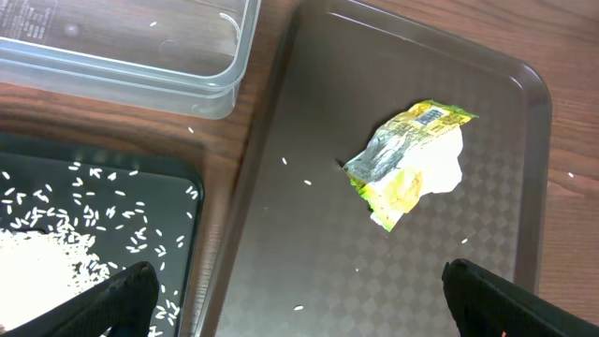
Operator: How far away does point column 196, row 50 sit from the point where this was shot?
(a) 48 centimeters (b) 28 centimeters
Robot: b
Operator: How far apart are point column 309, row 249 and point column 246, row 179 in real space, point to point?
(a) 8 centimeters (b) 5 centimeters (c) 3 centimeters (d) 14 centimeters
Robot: a
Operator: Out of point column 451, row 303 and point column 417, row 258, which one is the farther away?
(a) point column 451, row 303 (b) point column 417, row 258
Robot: b
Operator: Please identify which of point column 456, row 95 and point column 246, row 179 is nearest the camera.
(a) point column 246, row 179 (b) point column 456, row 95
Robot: a
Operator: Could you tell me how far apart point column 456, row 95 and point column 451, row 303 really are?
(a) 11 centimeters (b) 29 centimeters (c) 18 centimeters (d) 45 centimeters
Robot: b
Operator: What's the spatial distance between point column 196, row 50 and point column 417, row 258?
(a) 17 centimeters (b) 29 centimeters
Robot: b
